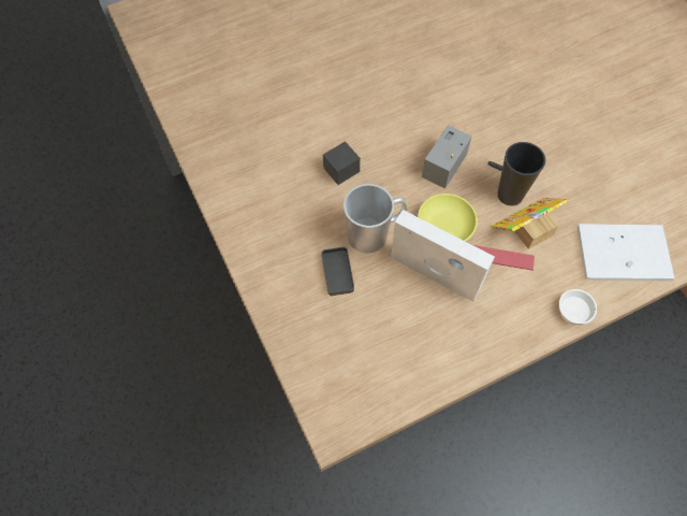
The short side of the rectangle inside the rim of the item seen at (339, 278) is 0.042m.
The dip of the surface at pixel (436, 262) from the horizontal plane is 86 degrees.
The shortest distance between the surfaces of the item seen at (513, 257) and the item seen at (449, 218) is 0.015m.
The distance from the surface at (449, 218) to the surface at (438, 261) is 0.135m.
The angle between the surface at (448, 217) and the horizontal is 1 degree.
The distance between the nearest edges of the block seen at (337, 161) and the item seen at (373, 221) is 0.078m.
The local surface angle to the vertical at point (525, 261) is 89 degrees.
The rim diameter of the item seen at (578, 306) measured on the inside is 0.057m.
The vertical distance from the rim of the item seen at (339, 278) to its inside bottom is 0.011m.
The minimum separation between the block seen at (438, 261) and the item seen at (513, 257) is 0.042m.
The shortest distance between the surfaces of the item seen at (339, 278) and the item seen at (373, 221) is 0.012m.
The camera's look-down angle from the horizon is 63 degrees.
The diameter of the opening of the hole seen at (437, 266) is 0.047m.
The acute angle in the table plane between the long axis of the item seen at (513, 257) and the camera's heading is 78 degrees.
